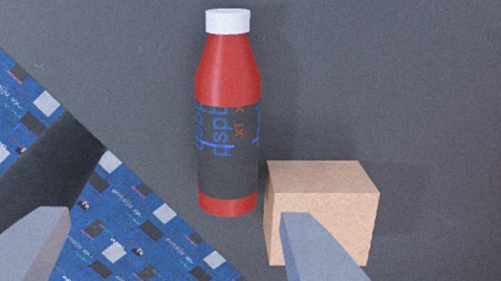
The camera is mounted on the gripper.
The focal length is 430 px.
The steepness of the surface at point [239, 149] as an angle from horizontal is 20°.
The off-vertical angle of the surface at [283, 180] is 0°.
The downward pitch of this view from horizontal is 67°.
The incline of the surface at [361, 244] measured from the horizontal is 0°.
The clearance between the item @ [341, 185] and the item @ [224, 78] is 0.4 in.
